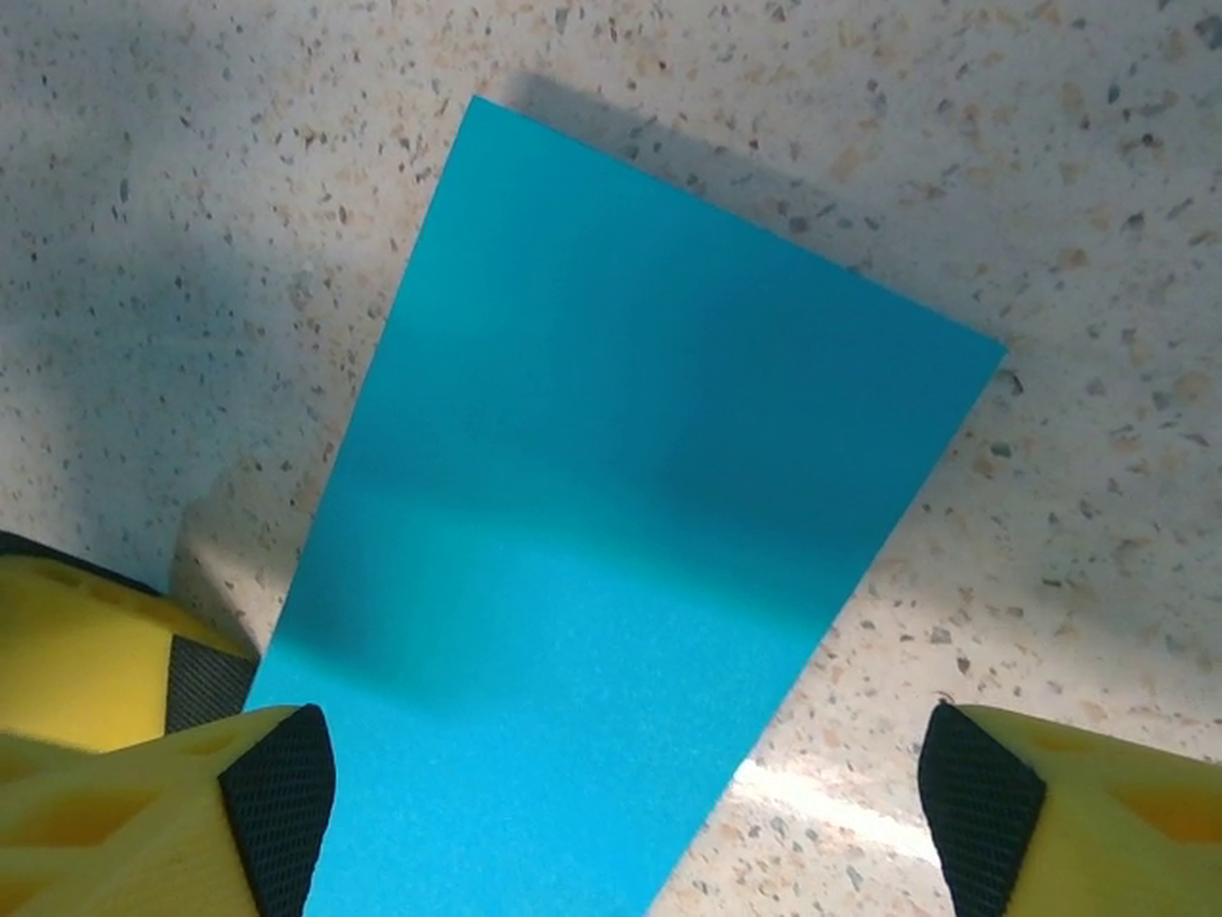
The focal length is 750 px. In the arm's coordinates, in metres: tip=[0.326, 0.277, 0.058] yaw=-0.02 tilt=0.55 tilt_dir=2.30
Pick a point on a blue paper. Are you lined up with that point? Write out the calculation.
Blue paper: at (646, 430)
Going straight down, the gripper lands at: (713, 649)
Offset right in the picture ≈ -0.011 m
Offset up in the picture ≈ 0.039 m
Picture right, in the arm's axes = (cos(yaw), sin(yaw)) = (cos(-0.02), sin(-0.02)) = (1.000, -0.020)
Picture up, in the arm's axes = (-sin(yaw), cos(yaw)) = (0.020, 1.000)
Move = offset right × picture right + offset up × picture up = -0.011 × (1.000, -0.020) + 0.039 × (0.020, 1.000) = (-0.010, 0.039) m
Goal = tip + move = (0.326, 0.277) + (-0.010, 0.039) = (0.316, 0.316) m
Distance to move = √((-0.010)² + 0.039²) = 0.040 m
Lined up (within 0.02 m)? 0.040 ≥ 0.02, so no
